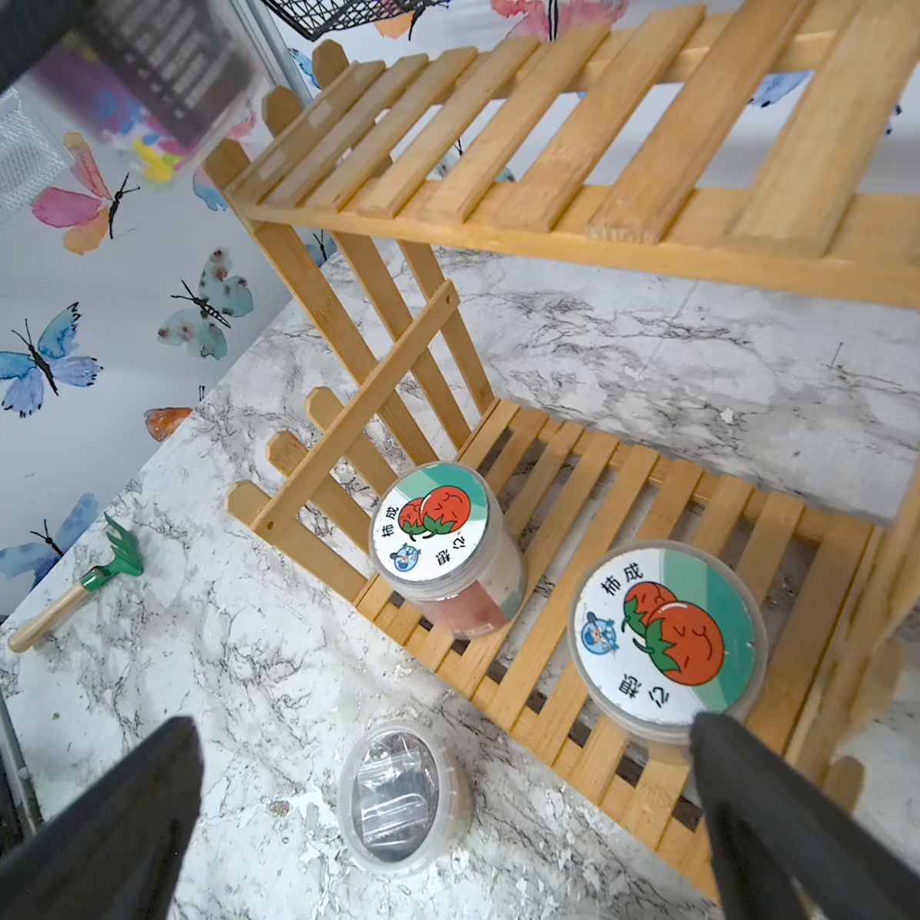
Is the fingertip distance to the jar at (448,557) shorter than 14 in?
(a) No (b) Yes
=> (b) Yes
